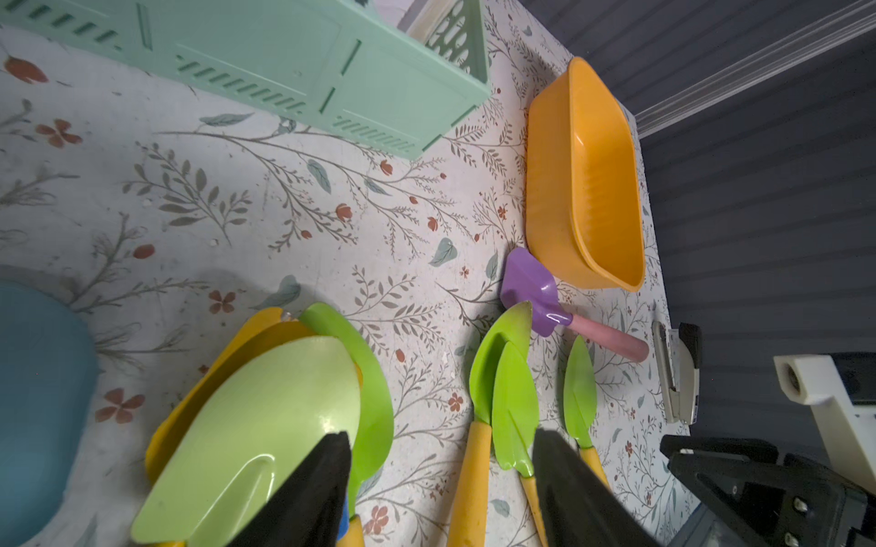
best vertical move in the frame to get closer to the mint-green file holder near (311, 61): up
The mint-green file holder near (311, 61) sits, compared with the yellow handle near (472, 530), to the left in the photo.
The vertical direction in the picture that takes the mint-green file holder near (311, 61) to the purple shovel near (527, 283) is down.
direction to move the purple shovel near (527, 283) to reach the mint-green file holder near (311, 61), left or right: left
